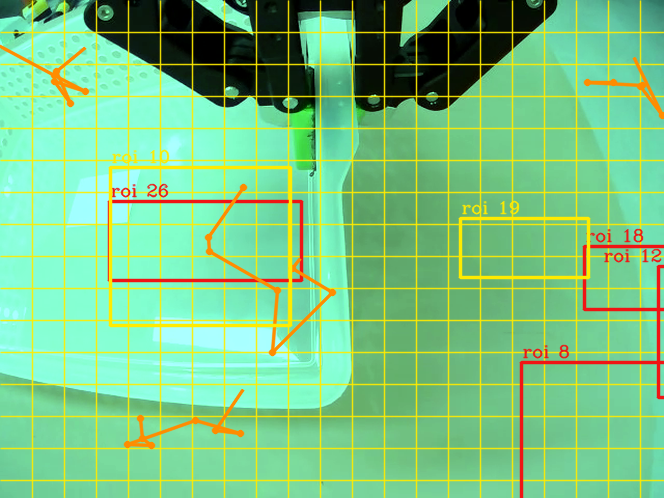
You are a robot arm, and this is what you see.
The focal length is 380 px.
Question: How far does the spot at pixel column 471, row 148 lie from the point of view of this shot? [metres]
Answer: 0.193

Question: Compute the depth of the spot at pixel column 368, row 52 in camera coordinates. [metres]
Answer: 0.087

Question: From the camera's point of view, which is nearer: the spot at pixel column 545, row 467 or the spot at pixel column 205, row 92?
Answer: spot at pixel column 205, row 92

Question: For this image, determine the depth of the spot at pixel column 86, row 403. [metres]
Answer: 0.149

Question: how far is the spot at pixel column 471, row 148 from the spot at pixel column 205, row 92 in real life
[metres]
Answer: 0.147

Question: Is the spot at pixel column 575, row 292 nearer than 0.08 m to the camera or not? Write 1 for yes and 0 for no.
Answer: 0

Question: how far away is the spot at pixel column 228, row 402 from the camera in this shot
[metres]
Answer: 0.131

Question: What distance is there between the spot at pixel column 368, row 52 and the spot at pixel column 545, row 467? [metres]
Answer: 0.176

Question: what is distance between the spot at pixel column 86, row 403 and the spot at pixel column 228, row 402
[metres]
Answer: 0.089

